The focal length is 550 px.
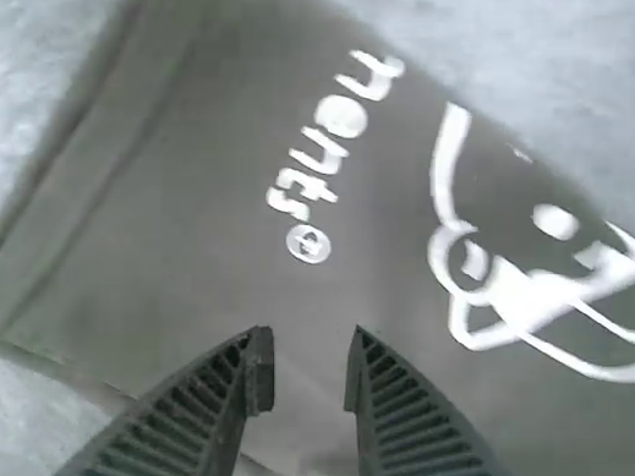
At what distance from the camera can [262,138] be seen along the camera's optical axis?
190 millimetres

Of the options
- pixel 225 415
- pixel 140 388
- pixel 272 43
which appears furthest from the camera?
pixel 140 388

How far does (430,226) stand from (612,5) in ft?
0.301

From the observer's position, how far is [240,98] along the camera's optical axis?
18.8 cm

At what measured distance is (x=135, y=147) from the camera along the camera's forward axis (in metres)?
0.190

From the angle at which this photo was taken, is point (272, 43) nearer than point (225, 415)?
No

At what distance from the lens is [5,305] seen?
0.201 meters

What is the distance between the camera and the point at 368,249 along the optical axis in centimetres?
19.5

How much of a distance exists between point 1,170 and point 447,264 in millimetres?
158

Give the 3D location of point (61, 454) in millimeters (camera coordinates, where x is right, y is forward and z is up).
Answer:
(-99, 212, -84)

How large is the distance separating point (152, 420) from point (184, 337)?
108 millimetres

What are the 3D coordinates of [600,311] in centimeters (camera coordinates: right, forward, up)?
(9.7, 19.1, -2.5)

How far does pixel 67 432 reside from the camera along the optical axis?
0.210m

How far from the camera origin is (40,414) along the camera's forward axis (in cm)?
20.8

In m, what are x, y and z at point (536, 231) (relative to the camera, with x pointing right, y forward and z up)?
(0.074, 0.188, 0.002)

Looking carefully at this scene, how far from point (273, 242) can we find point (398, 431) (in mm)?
109

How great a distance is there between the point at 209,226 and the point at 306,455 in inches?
3.71

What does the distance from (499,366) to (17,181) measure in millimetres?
183

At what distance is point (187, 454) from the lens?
89 mm

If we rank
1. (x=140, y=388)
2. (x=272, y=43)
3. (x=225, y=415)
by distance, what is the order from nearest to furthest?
(x=225, y=415)
(x=272, y=43)
(x=140, y=388)

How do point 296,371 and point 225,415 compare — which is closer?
point 225,415

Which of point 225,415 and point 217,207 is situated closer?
point 225,415

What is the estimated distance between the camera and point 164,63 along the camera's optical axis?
18.6 cm
